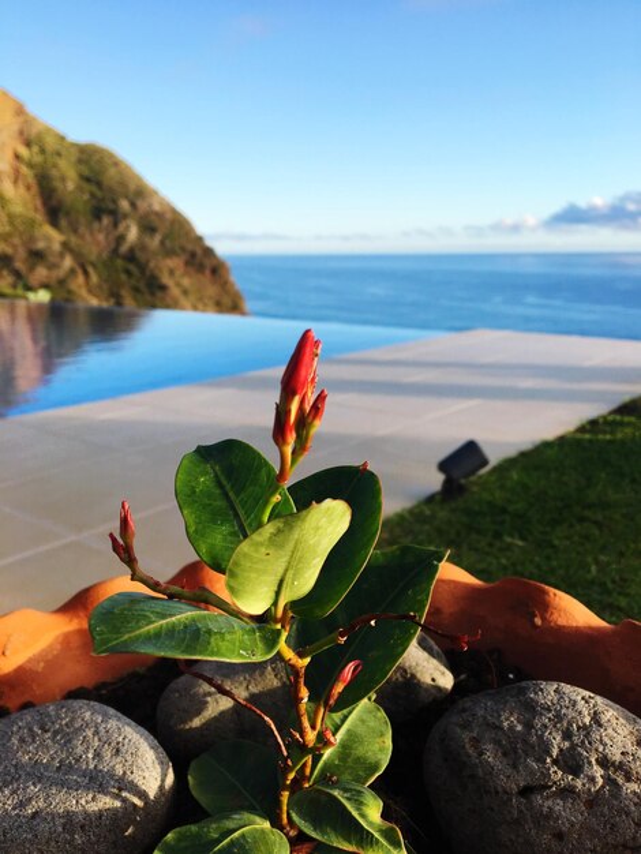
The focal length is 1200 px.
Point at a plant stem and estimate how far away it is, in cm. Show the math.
Position in the image: (373, 622)
Endpoints: (296, 651), (479, 632)
Apparent size = √((479 - 296)² + (651 - 632)²) = 184 px
Real size ≈ 6.5 cm
Depth = focal length · real size / apparent size = 1200 · 6.5 / 184 = 42.4 cm
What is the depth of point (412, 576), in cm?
46.1
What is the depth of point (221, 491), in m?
0.435
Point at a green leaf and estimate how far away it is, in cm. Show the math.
Position in the image: (177, 630)
Endpoints: (90, 618), (278, 644)
Apparent size = √((278 - 90)² + (644 - 618)²) = 190 px
Real size ≈ 6.2 cm
Depth = focal length · real size / apparent size = 1200 · 6.2 / 190 = 39.2 cm
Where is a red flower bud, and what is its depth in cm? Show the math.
Position in the image: (297, 405)
Endpoints: (285, 482), (310, 329)
Apparent size = √((310 - 285)² + (482 - 329)²) = 155 px
Real size ≈ 4.8 cm
Depth = focal length · real size / apparent size = 1200 · 4.8 / 155 = 37.2 cm
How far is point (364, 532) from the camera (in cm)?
43.0
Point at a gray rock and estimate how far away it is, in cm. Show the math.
Position in the image: (218, 712)
Endpoints: (157, 730), (288, 682)
Apparent size = √((288 - 157)² + (730 - 682)²) = 140 px
Real size ≈ 6.7 cm
Depth = focal length · real size / apparent size = 1200 · 6.7 / 140 = 57.4 cm
